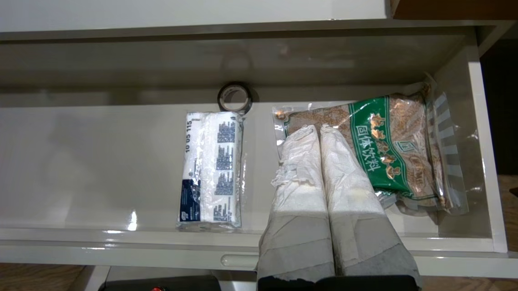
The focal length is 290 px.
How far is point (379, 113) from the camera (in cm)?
46.4
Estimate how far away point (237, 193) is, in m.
0.474
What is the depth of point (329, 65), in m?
0.451
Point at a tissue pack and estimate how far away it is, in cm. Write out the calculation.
Location: (212, 170)
Opposite edges: (209, 222), (218, 112)
Size in pixels = √((218 − 209)² + (222 − 112)²) = 110 px
True size ≈ 17.9 cm
Depth = focal length × true size / size in pixels = 290 × 17.9 / 110 = 47.2 cm
